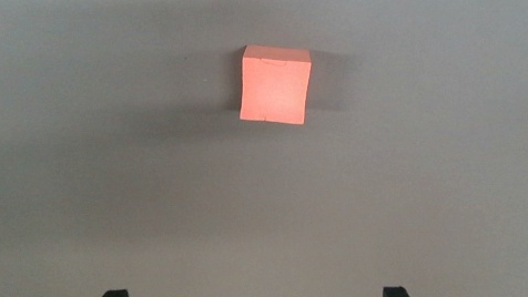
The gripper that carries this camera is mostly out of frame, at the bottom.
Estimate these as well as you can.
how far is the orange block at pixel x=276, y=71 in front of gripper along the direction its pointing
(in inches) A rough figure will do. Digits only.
9
